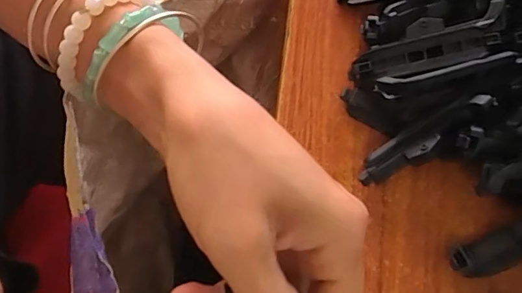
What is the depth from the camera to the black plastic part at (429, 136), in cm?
24.1
